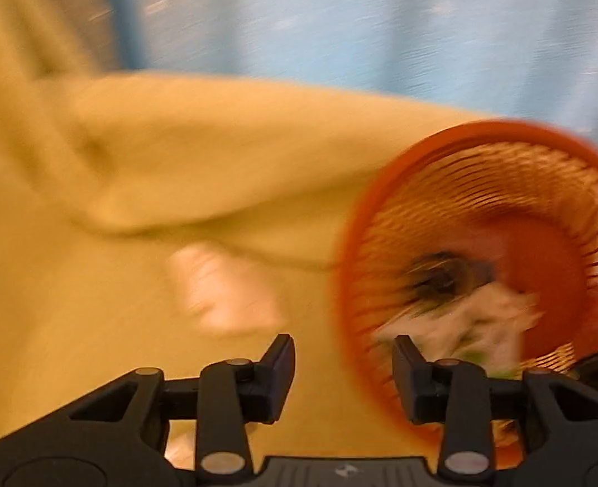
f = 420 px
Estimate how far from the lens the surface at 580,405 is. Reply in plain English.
It's roughly 7.1 cm from the lens.
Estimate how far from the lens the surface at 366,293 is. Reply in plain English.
It's roughly 27.1 cm from the lens.
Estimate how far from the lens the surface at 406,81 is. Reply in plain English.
It's roughly 39.3 cm from the lens.
